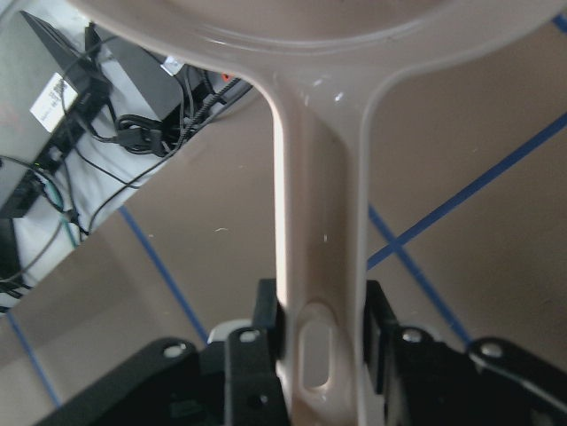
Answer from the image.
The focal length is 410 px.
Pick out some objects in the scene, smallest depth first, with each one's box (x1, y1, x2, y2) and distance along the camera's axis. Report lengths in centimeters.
1. black cable: [187, 78, 240, 129]; 48.3 cm
2. black cable: [88, 78, 252, 233]; 51.3 cm

